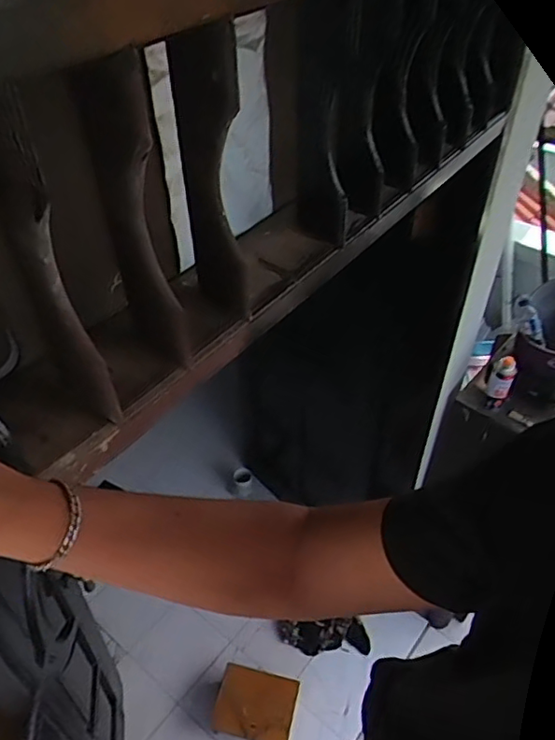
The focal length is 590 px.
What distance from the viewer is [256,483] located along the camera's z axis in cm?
266.9

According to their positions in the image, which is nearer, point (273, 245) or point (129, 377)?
point (129, 377)

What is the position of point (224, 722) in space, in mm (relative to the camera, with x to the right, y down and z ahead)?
(-180, 1200, 2001)

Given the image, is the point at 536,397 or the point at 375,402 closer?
the point at 536,397

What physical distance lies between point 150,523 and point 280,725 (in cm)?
196.0

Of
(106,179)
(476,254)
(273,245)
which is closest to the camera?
(106,179)

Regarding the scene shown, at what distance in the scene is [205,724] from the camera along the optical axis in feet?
6.698

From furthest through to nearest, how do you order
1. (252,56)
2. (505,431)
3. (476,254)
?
(505,431) > (476,254) > (252,56)

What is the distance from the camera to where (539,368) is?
1.498 meters

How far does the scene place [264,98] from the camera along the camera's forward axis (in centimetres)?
72.6

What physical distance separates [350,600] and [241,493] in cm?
230.8

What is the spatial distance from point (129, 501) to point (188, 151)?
390 millimetres

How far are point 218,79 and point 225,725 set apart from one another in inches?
82.00

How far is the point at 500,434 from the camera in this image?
1602 mm

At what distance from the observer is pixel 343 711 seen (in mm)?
2035

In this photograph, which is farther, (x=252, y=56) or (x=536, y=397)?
(x=536, y=397)

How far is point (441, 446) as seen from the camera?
165.7 cm

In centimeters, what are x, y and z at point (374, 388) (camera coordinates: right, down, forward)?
(30.8, 5.8, 187.0)

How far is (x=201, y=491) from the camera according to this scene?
2884 millimetres

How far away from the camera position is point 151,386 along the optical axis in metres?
0.631

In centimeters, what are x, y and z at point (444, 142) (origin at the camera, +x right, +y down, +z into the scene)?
(25.3, -34.6, 89.3)

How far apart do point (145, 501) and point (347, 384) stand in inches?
59.86

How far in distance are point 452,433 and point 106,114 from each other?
4.556 ft
